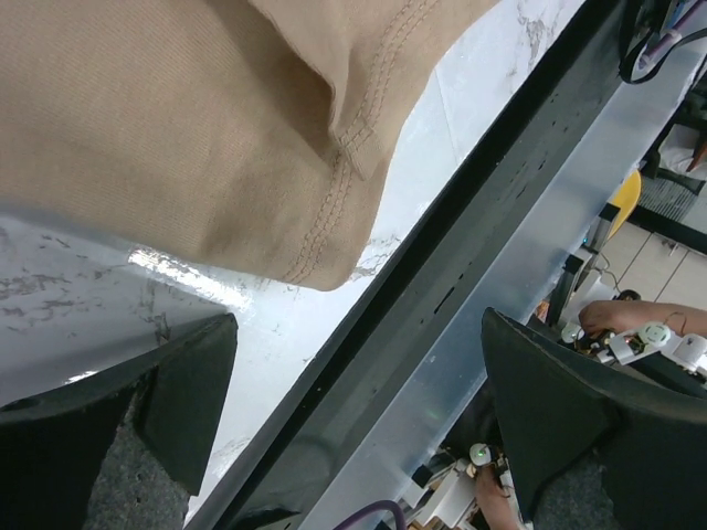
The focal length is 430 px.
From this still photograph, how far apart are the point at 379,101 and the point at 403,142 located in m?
0.059

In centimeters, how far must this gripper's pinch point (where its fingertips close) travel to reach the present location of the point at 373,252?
6.3

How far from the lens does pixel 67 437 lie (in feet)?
0.213

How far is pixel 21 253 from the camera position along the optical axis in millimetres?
88

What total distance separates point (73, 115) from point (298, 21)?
0.049 meters

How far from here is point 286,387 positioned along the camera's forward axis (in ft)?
0.694

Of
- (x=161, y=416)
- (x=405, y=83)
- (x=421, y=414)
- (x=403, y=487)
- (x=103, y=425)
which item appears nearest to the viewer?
(x=103, y=425)

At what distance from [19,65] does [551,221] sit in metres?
0.476

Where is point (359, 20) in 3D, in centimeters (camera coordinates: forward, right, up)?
(10.7, 0.0, 6.2)

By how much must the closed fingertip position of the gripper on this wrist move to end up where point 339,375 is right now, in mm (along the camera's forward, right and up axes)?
(102, -10, -45)

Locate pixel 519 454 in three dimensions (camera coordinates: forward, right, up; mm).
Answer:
(112, 42, -49)

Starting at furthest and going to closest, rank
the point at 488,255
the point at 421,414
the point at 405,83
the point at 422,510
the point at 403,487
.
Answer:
1. the point at 422,510
2. the point at 403,487
3. the point at 421,414
4. the point at 488,255
5. the point at 405,83

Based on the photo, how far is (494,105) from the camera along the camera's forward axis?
0.222 m

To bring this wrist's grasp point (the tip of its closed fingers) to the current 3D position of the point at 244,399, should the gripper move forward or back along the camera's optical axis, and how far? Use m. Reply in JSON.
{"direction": "forward", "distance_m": 0.039}

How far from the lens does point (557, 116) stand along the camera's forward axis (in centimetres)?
30.0

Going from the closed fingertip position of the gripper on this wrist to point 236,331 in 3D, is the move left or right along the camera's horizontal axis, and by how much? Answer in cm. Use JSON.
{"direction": "left", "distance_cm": 4.2}

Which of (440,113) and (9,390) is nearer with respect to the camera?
(9,390)

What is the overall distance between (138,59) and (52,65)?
0.049ft

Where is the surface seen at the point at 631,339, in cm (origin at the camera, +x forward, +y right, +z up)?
(71.1, 45.0, -12.1)

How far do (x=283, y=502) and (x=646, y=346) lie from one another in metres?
0.642

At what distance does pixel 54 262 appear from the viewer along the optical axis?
9.4 centimetres

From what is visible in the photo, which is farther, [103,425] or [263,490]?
[263,490]

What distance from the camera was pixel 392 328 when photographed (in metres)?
0.273

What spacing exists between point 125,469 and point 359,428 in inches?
10.27

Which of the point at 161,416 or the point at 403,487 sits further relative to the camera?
the point at 403,487

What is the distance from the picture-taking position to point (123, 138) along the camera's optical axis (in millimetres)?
88

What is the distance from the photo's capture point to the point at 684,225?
3.453 meters
